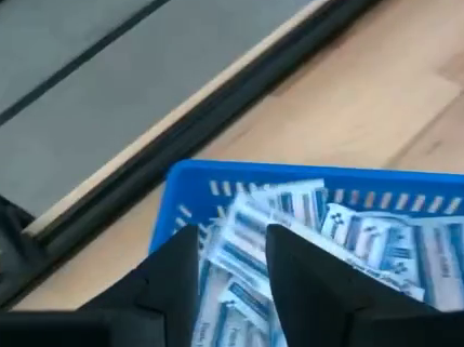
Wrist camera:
Query: Advance the TCP 0.096 meters along its approach direction: would it remain short of the blue basket at <420, 195>? True or false?
Result: False
Query: teleop check: sideways distance from claw to the blue basket at <420, 195>? A rough figure will do.
Result: 0.09 meters to the right, more or less.
